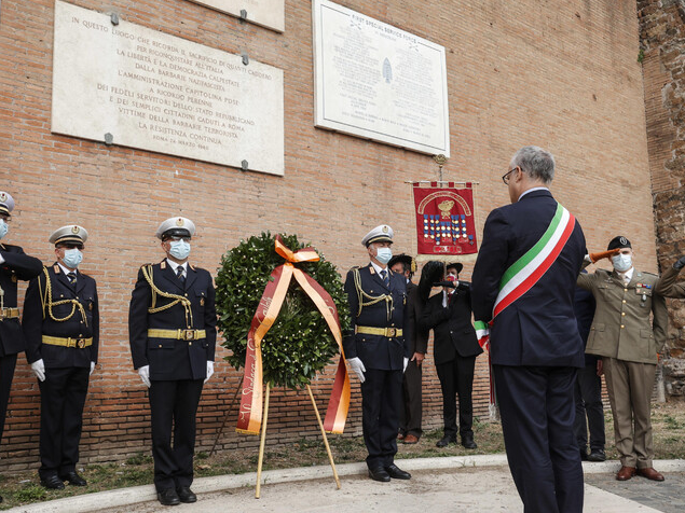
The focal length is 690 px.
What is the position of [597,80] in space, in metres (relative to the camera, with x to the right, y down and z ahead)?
(4.65, -3.22, 12.57)

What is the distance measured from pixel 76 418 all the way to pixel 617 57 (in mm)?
11821

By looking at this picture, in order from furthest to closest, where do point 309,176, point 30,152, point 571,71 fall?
point 571,71
point 309,176
point 30,152

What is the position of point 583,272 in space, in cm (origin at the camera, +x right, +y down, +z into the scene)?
(226, 15, 647)

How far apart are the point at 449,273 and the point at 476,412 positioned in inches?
97.5

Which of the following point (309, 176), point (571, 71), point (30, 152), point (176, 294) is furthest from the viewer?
point (571, 71)

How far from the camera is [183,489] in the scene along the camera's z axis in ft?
15.6

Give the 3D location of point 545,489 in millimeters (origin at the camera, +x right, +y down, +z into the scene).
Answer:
(888, 1023, 3015)

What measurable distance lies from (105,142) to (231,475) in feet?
11.2

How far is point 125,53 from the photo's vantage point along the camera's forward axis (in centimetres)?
687

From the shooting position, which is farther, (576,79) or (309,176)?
(576,79)

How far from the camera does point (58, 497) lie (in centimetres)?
474

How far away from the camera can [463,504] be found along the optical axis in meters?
4.57

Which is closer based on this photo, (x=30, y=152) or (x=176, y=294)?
(x=176, y=294)

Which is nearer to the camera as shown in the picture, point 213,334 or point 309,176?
point 213,334

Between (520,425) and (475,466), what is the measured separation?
3089 mm

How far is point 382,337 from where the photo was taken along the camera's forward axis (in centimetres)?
554

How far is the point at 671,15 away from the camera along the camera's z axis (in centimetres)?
1325

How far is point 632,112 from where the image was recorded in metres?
13.2

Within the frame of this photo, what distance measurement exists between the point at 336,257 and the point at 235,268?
326cm

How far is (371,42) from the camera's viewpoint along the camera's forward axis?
357 inches

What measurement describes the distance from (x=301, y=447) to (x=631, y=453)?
3.22m

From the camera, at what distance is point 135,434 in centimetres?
649
